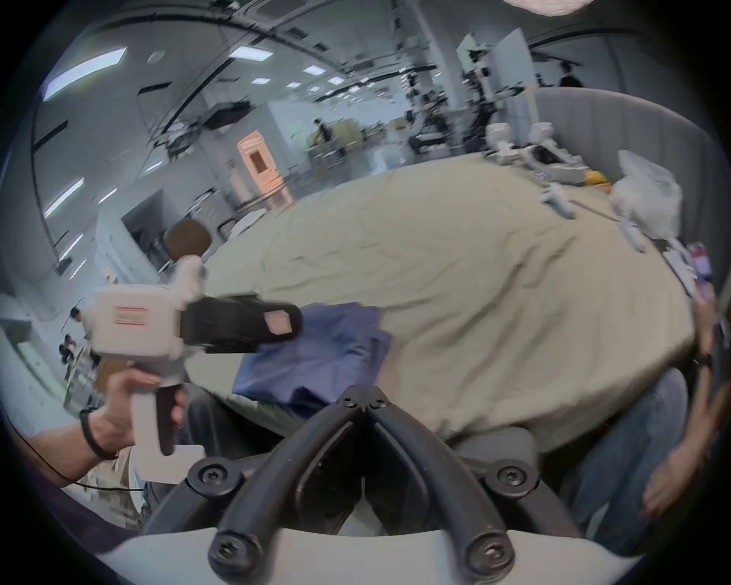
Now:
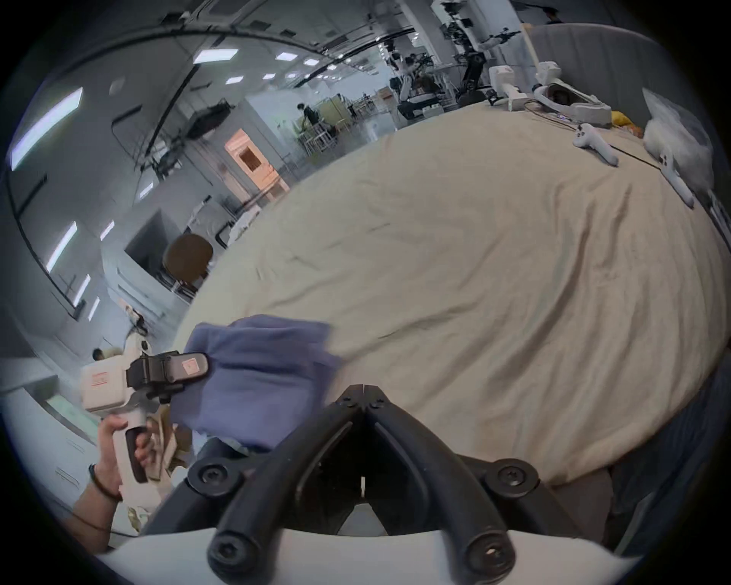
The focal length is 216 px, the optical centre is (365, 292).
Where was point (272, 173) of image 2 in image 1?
[277, 179]
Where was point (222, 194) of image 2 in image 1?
[224, 189]
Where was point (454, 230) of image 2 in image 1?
[423, 254]
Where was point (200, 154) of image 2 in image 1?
[212, 145]
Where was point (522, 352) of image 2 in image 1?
[454, 332]
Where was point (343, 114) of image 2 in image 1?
[355, 136]
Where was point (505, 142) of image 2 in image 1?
[484, 192]
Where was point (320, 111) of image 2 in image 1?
[334, 129]
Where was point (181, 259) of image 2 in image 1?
[181, 241]
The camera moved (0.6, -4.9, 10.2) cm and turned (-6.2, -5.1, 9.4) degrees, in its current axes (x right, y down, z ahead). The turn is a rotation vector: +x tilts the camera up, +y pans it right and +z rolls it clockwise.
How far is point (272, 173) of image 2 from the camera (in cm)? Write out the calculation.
Match in image 1: (277, 179)
Lens distortion: too large to triangulate
Depth by eye ≈ 614.1 cm
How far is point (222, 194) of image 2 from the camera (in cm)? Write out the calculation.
Match in image 1: (224, 189)
Lens distortion: too large to triangulate
Depth by eye ≈ 593.6 cm
